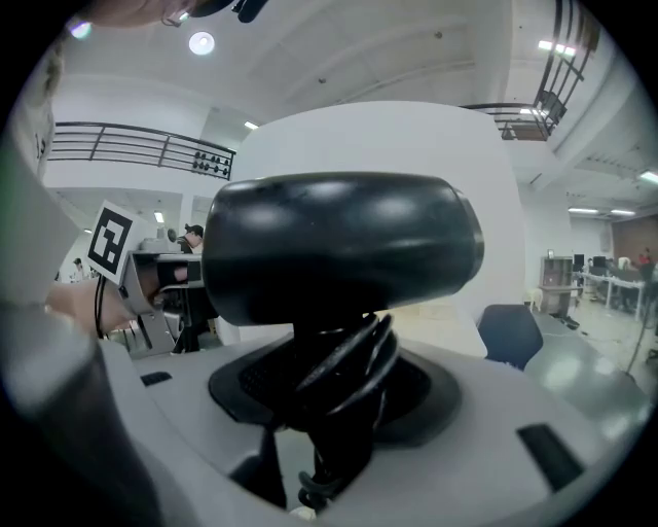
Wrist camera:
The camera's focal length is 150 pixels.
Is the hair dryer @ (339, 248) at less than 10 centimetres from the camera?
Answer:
yep
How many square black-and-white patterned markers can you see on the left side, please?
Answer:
There is one square black-and-white patterned marker.
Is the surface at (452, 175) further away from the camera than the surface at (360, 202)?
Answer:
yep
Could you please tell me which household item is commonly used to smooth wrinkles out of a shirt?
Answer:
A clothes iron
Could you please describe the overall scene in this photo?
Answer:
A glossy black object with a rounded barrel, which looks like a hair dryer, is seen close up in front of a pale panel. Around it is a bright, white-walled indoor space with raised railings, desks and some people in the background. The wide-angle view has dark, curved edges.
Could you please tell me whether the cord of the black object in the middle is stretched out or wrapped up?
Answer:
The cord is wrapped up around the lower part of the object.
